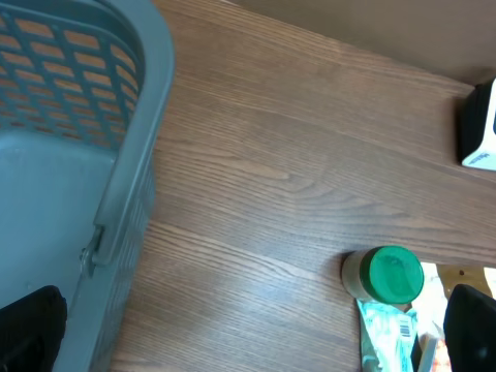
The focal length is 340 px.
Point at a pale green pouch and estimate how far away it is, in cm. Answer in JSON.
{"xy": [389, 324], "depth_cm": 42.0}
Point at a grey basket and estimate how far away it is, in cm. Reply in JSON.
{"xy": [41, 73], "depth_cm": 28.7}
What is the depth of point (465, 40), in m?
0.492
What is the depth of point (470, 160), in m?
0.499
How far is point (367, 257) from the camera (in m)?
0.390
